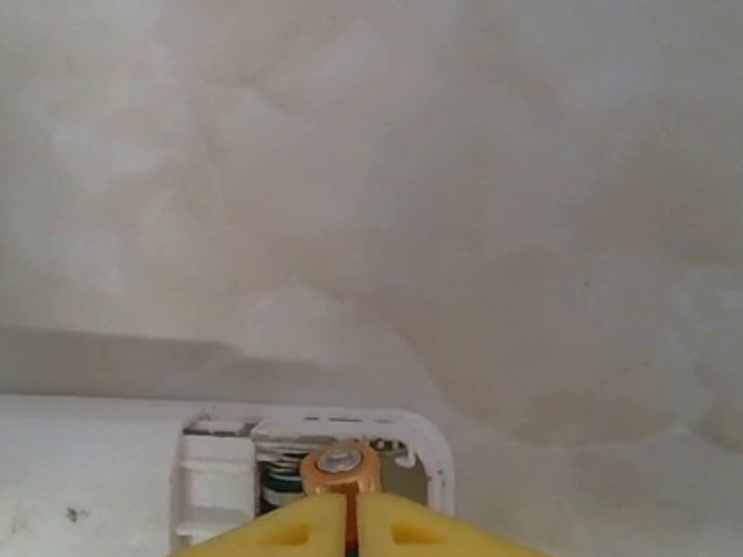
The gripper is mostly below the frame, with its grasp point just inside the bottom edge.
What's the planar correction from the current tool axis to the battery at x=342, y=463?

left 1 millimetre, then up 2 millimetres

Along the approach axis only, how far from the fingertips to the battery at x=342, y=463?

10 millimetres

